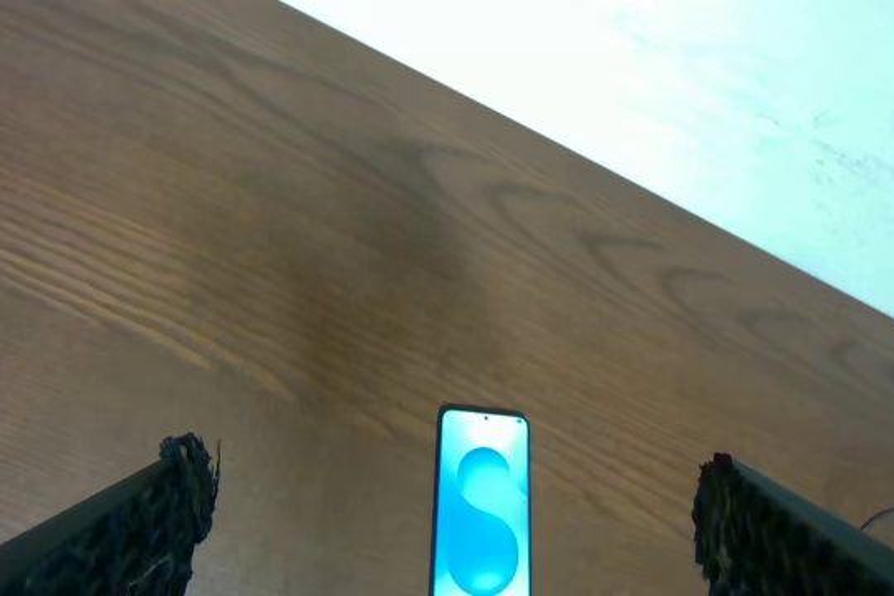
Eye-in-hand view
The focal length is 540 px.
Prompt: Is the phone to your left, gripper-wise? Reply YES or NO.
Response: NO

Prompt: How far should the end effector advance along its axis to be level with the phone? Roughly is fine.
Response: About 9 inches

